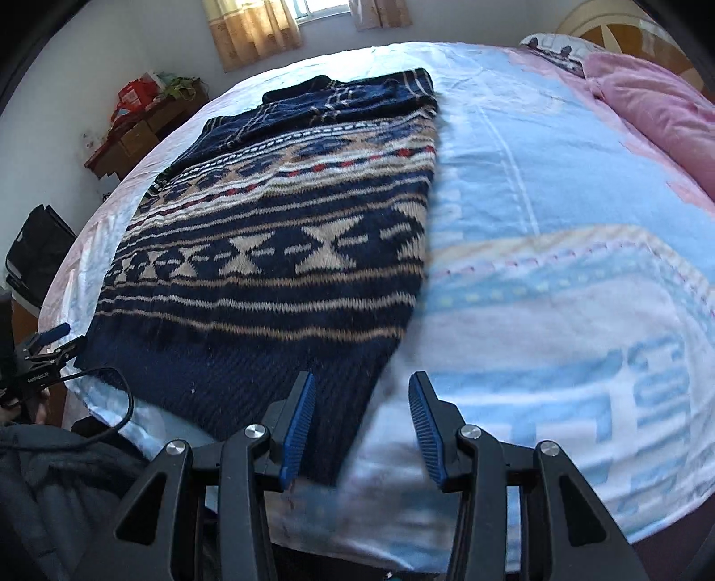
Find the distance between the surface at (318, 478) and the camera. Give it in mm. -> Approximately 107mm.
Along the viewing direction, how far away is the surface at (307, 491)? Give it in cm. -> Approximately 10.4cm.
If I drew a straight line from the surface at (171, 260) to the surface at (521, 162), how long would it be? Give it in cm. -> Approximately 33.9cm.
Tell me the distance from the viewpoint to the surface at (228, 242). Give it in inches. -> Approximately 8.3in.
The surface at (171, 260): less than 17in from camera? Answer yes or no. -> Yes.
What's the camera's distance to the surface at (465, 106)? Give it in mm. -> Approximately 276mm.
